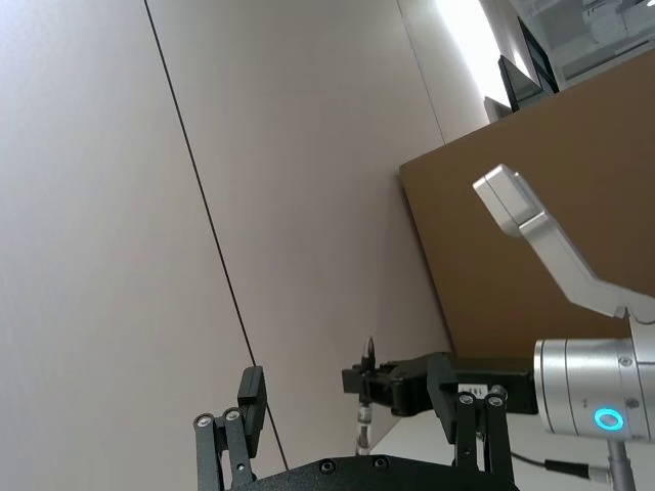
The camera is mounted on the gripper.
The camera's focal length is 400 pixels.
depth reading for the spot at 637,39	2.13 m
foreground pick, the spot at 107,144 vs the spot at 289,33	the spot at 107,144
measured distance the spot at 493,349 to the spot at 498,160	0.43 m
